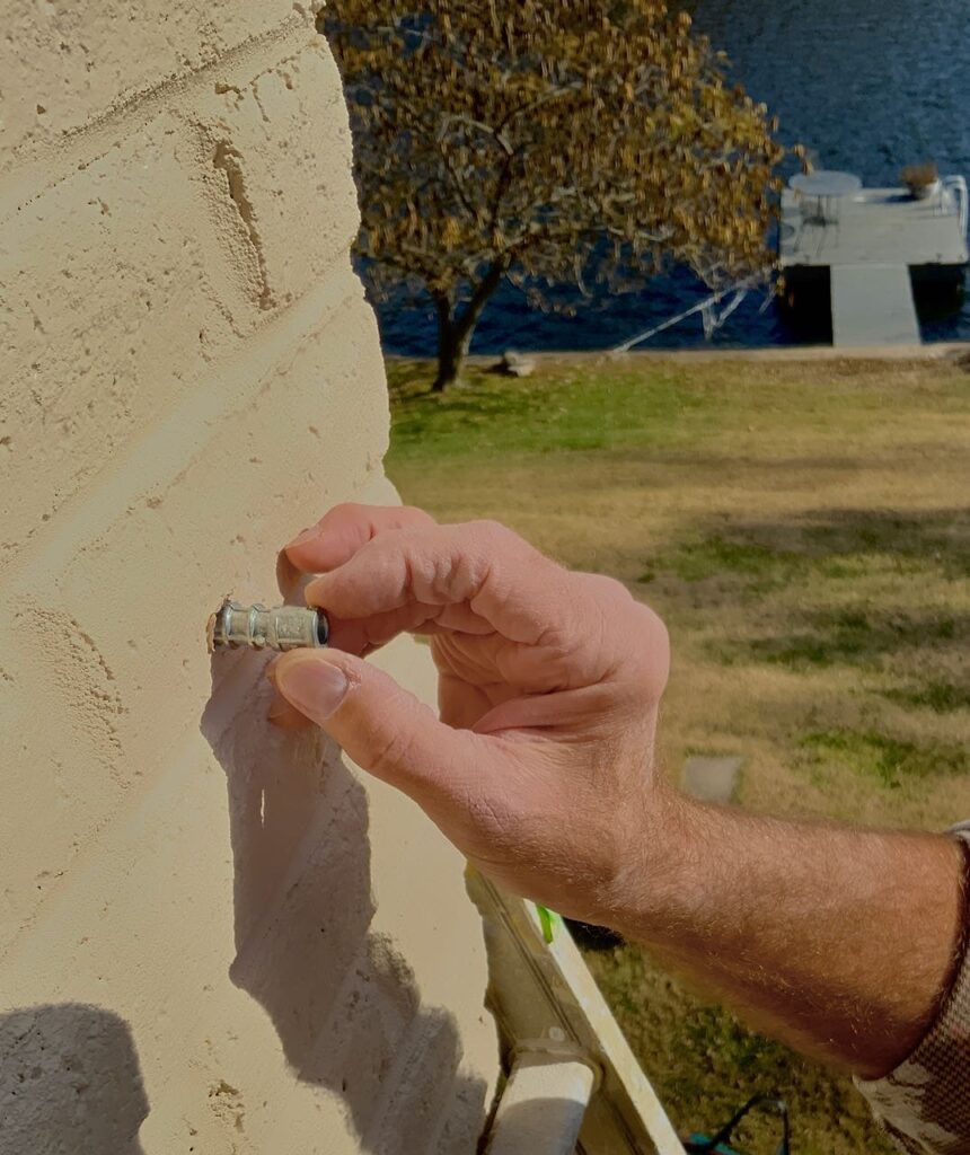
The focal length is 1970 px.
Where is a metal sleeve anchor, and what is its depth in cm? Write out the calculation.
Position in the image: (265, 627)
Endpoints: (205, 627), (329, 627)
Span in pixels = 329 - 205 = 124 px
True span ≈ 3.6 cm
Depth = focal length * true span / span in pixels = 1970 * 3.6 / 124 = 57.2 cm
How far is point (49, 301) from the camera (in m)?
0.497
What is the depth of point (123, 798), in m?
0.545
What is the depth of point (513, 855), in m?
0.621
